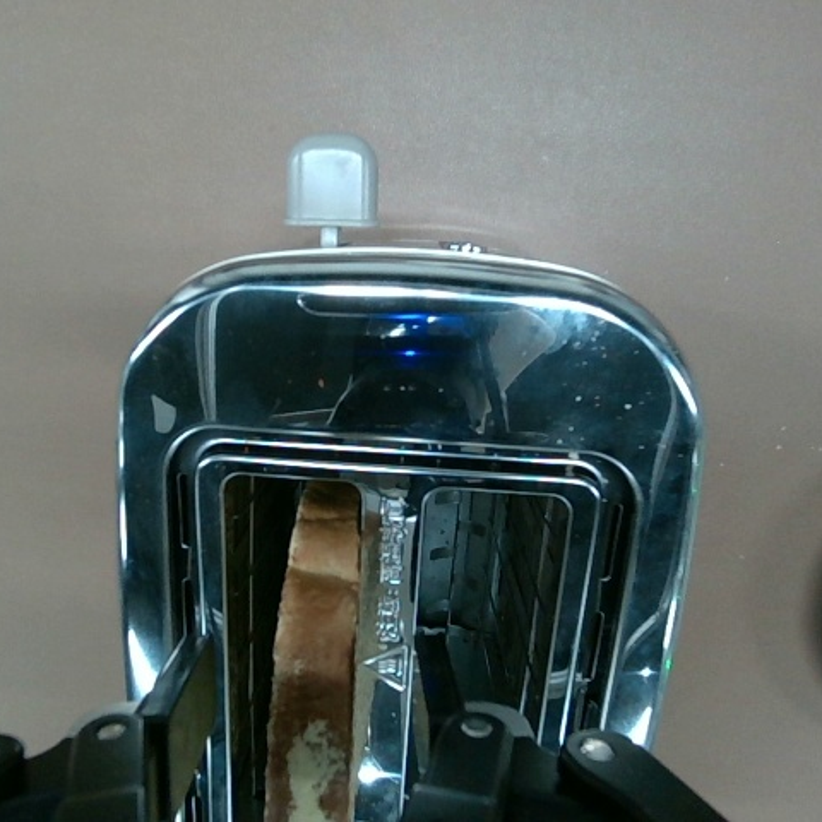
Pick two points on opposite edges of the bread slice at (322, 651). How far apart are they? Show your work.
Real size ~ 1.7 cm
Edges: (272, 650), (352, 653)
Size in the image = sqrt((352 - 272)**2 + (653 - 650)**2) = 80 px
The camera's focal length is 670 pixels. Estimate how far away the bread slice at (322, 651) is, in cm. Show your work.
Depth = focal length * real size / size in the image = 670 * 1.7 / 80 = 14.2 cm
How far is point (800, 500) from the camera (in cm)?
34.1
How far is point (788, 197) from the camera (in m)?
0.302
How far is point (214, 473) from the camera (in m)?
0.170
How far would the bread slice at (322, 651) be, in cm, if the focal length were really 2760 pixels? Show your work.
Depth = focal length * real size / size in the image = 2760 * 1.7 / 80 = 58.6 cm
